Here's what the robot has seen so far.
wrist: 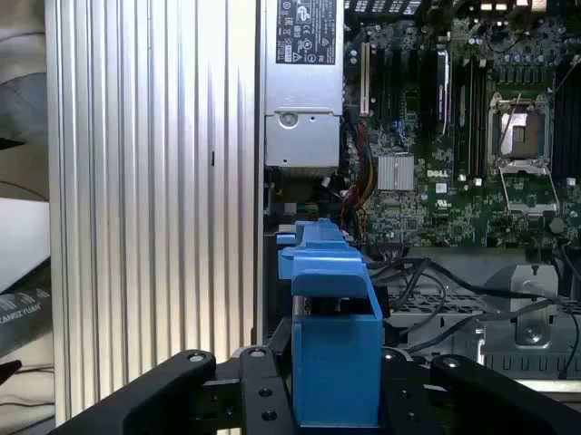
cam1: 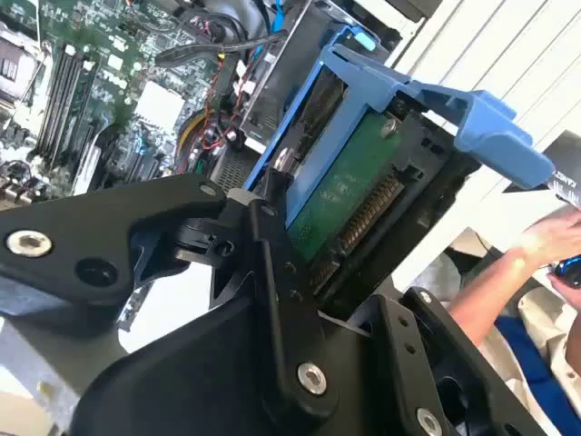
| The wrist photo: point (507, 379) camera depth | 4 inches |
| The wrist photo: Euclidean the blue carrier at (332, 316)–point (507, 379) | 2 inches |
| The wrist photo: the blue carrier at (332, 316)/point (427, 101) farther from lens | point (427, 101) |
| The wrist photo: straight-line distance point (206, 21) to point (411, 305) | 17 inches |
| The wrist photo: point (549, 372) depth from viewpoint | 15 inches |
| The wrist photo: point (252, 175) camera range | 18 inches |
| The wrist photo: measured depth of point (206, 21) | 18 inches |
